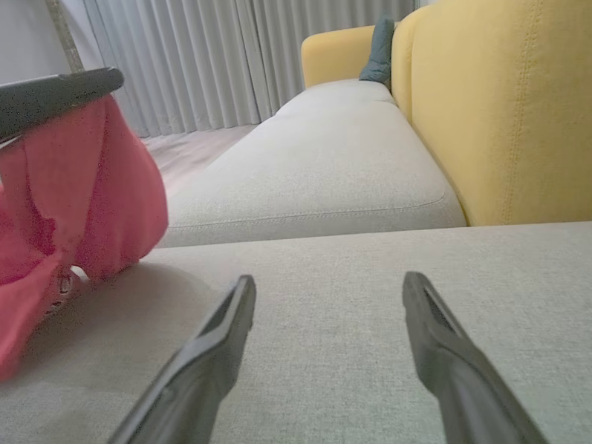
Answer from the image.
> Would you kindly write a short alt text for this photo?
A view along a sofa from a gripper's camera, with a piece of cloth at the left and curtains in the background.
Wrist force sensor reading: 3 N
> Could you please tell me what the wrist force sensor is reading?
3 N
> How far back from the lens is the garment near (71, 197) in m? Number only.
0.285
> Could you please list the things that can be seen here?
In view are a sofa with seats and a backrest, a cushion, a piece of cloth, a dark bar-like object above the cloth, curtains, the floor and two gripper fingers.
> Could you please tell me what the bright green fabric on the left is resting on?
The fabric on the left is actually pinkish red rather than green, and it is resting on the light grey seat.
